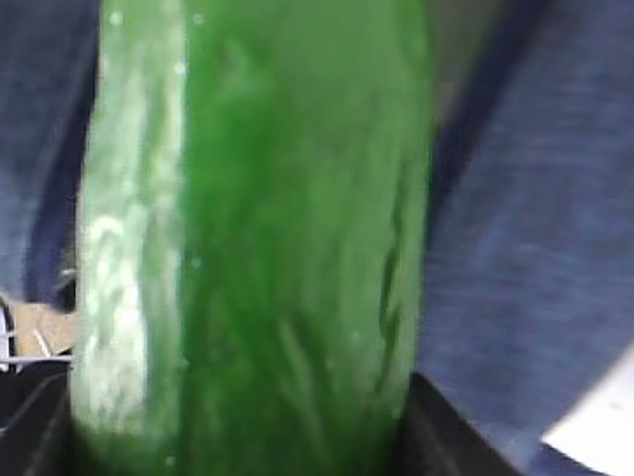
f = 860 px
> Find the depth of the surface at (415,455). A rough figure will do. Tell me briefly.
The distance from the camera to the surface at (415,455) is 4 inches.
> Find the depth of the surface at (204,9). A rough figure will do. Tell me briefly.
The distance from the camera to the surface at (204,9) is 3 inches.
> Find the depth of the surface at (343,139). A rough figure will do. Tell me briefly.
The distance from the camera to the surface at (343,139) is 3 inches.
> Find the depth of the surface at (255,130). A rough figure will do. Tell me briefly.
The distance from the camera to the surface at (255,130) is 3 inches.
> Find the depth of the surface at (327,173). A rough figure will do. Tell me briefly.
The distance from the camera to the surface at (327,173) is 3 inches.
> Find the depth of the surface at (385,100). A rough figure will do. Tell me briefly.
The distance from the camera to the surface at (385,100) is 4 inches.
